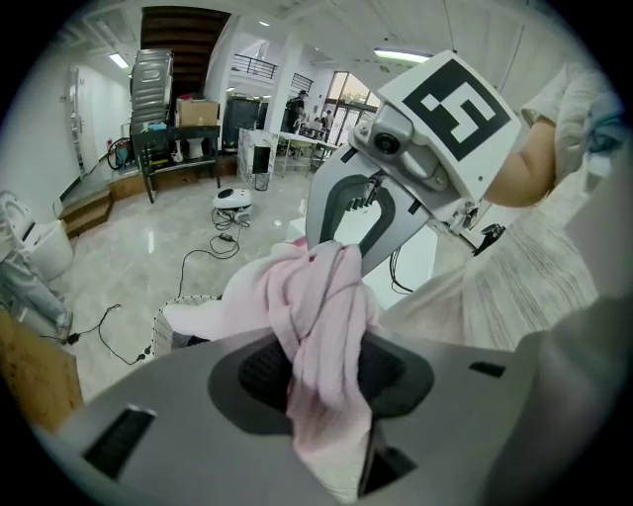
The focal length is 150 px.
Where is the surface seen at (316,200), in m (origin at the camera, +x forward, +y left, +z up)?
(0.122, 0.001, 0.044)

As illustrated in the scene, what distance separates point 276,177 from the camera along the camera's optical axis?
266.4cm

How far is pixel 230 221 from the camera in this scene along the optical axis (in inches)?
56.04

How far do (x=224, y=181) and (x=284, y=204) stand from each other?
112.0 cm

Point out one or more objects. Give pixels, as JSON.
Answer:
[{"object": "cloth", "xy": [322, 326]}]

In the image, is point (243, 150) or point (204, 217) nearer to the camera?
point (204, 217)

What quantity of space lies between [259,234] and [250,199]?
397 mm

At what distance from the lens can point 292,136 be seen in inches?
95.23

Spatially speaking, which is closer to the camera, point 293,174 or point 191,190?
point 191,190

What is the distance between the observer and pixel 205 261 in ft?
3.380

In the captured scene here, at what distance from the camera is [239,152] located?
1999 mm

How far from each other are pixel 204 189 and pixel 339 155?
8.007ft

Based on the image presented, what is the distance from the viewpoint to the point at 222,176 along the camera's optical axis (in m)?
2.133

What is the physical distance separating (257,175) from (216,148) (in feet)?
2.301

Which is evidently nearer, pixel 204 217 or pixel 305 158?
pixel 204 217

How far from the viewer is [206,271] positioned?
0.978 meters

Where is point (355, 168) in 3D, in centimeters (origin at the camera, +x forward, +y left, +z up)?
(11.1, -3.1, 6.8)

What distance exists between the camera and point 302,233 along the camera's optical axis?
2.289 ft
